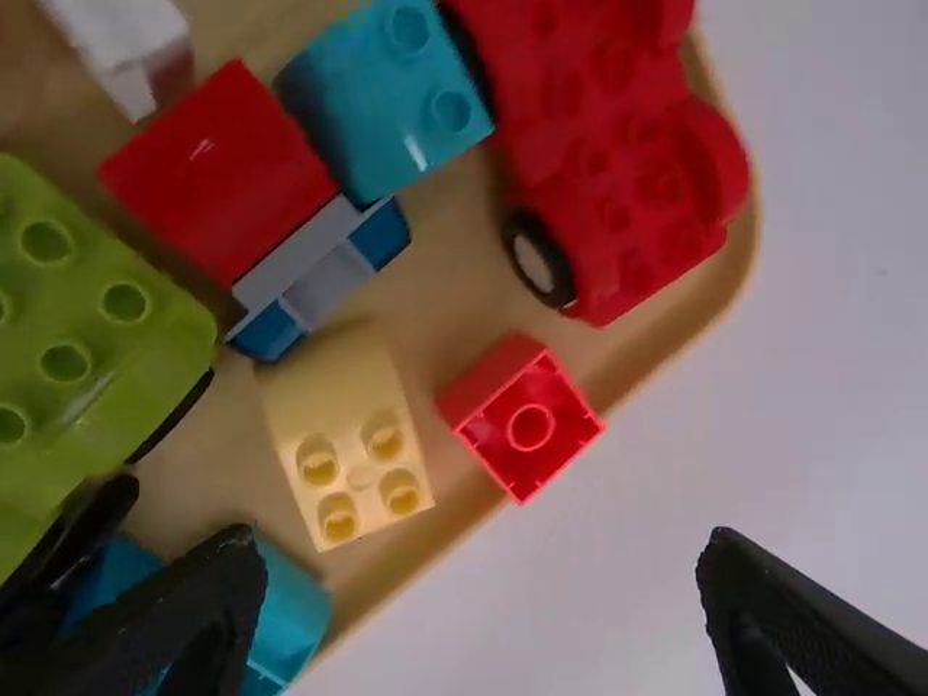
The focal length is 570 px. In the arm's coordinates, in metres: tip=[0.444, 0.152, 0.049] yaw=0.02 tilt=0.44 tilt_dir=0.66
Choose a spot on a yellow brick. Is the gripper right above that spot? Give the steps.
Yellow brick: pixel (348, 434)
Where the gripper would land: (408, 456)
Gap right in the picture ≈ -0.015 m
Gap up in the picture ≈ 0.007 m
Picture right, in the arm's axes = (cos(yaw), sin(yaw)) = (cos(0.02), sin(0.02)) = (1.000, 0.020)
Picture up, in the arm's axes = (-sin(yaw), cos(yaw)) = (-0.020, 1.000)
Move = gap right × picture right + gap up × picture up = -0.015 × (1.000, 0.020) + 0.007 × (-0.020, 1.000) = (-0.015, 0.007) m
New position = tip + move = (0.444, 0.152) + (-0.015, 0.007) = (0.429, 0.159) m
Length of the move = √((-0.015)² + 0.007²) = 0.017 m
Lined up (within 0.02 m)? 0.017 < 0.02, so yes
